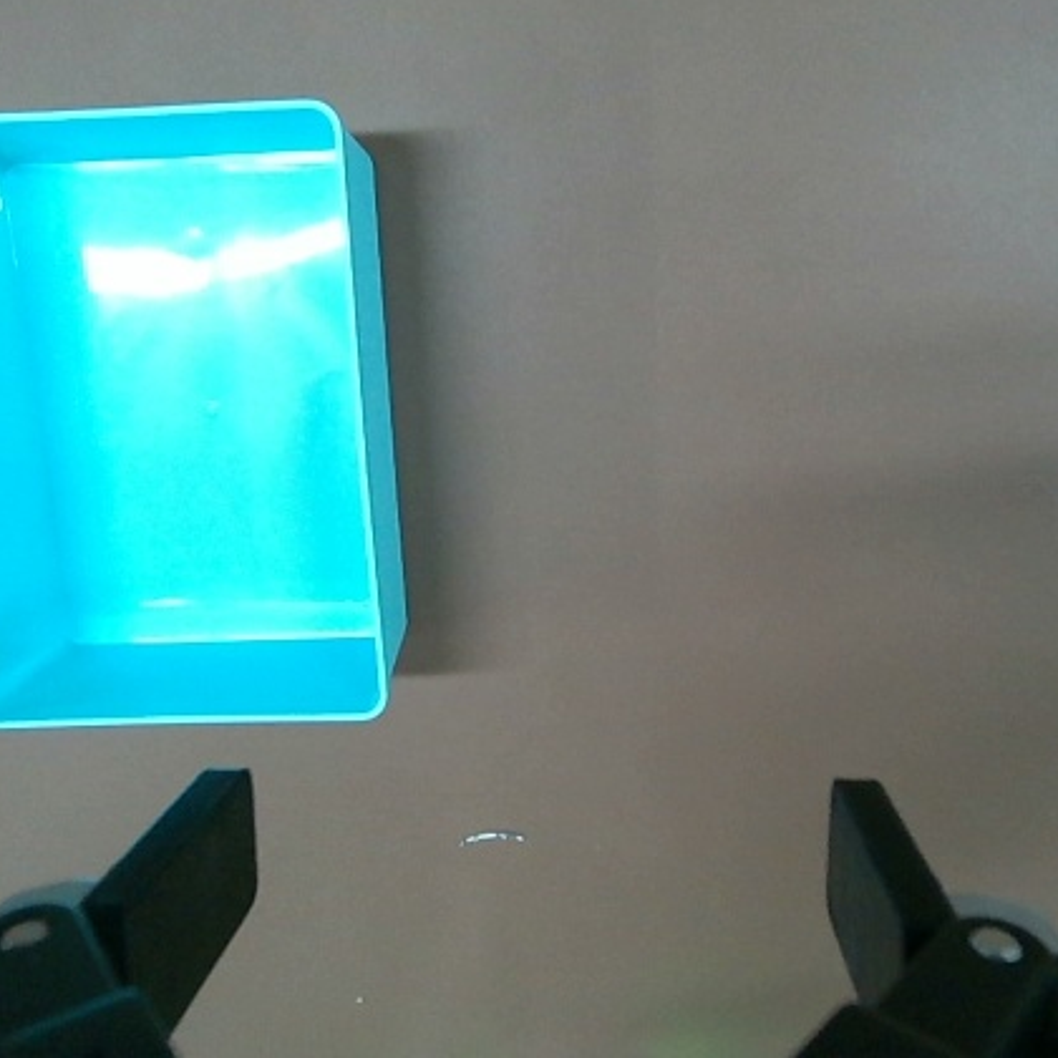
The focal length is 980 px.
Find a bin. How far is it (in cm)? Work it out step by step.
Location: (376, 429)
Opposite edges: (112, 109), (156, 725)
Apparent size = sqrt((156 - 112)^2 + (725 - 109)^2) = 618 px
Physical size ≈ 32.9 cm
Depth = focal length * physical size / apparent size = 980 * 32.9 / 618 = 52.2 cm
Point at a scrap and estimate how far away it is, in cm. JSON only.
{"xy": [500, 840], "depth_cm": 65.4}
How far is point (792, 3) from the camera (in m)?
0.556
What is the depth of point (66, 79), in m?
0.565
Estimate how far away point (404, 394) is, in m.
0.599
